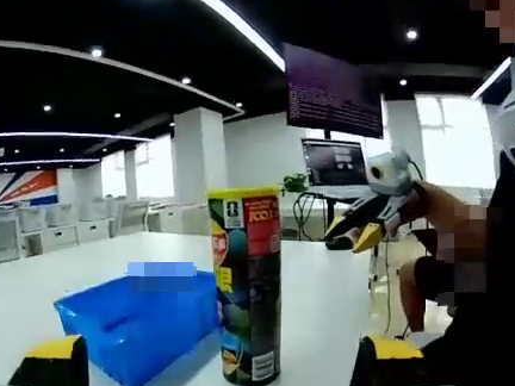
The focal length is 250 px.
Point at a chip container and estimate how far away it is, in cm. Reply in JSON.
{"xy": [247, 286], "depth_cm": 21.2}
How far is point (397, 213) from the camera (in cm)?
32.6
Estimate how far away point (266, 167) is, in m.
4.789
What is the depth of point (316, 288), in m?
0.477
